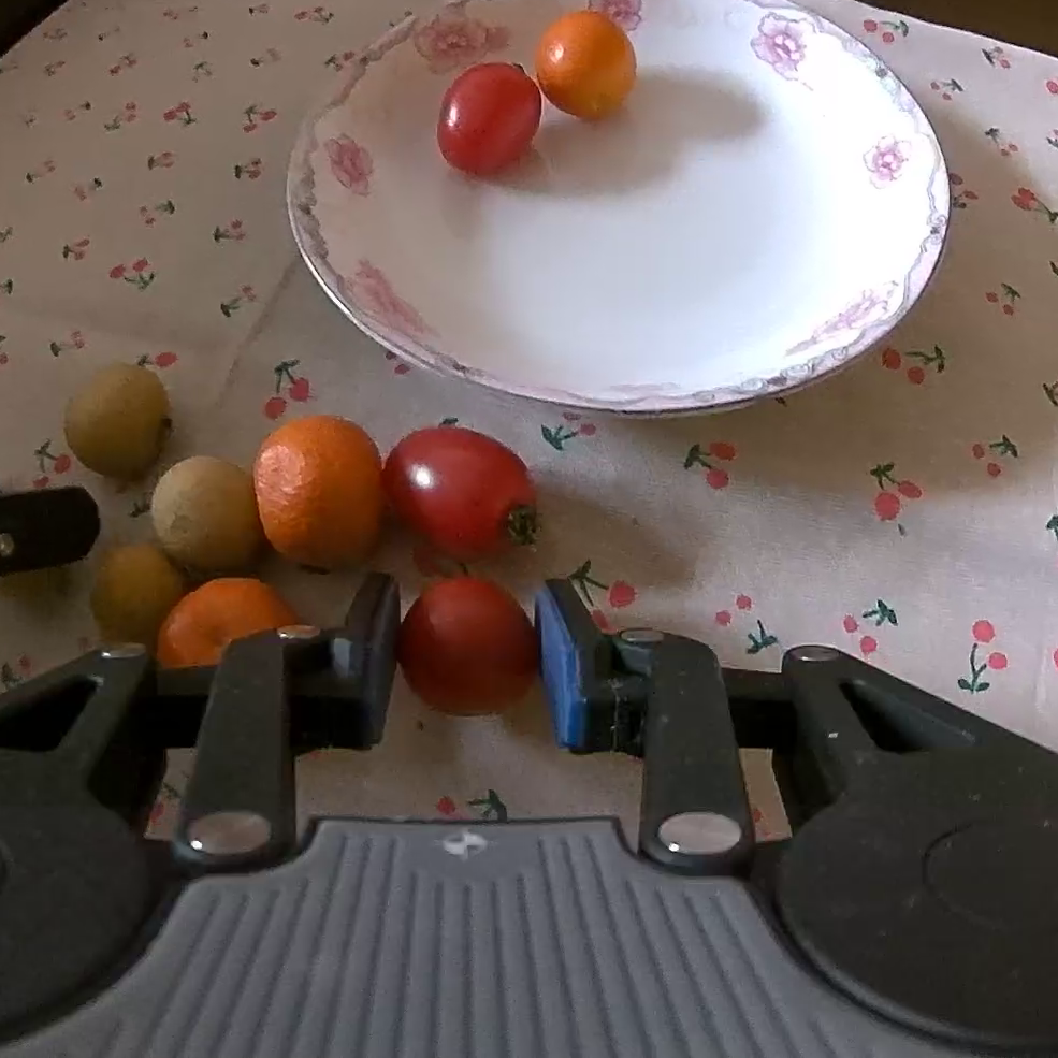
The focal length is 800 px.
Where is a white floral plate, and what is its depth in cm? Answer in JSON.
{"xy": [709, 247], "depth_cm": 21.8}
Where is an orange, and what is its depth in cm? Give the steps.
Position in the image: (315, 470)
Endpoints: (319, 416), (319, 567)
Size in pixels = 567 - 416 = 151 px
Real size ≈ 3.4 cm
Depth = focal length * real size / size in pixels = 800 * 3.4 / 151 = 18.0 cm
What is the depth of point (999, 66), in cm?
24.5
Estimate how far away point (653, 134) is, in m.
0.244
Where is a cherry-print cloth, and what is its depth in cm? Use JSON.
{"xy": [1043, 505], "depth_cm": 16.7}
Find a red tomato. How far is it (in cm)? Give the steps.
Position in the image: (464, 646)
Endpoints: (468, 577), (468, 714)
Size in pixels = 714 - 577 = 137 px
Real size ≈ 2.4 cm
Depth = focal length * real size / size in pixels = 800 * 2.4 / 137 = 14.0 cm
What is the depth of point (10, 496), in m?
0.160
